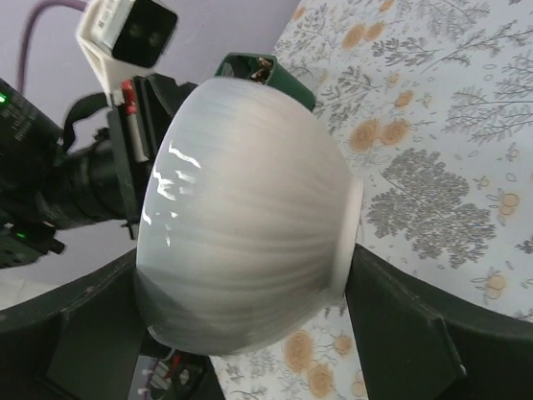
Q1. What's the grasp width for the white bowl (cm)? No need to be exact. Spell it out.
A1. Seven centimetres.

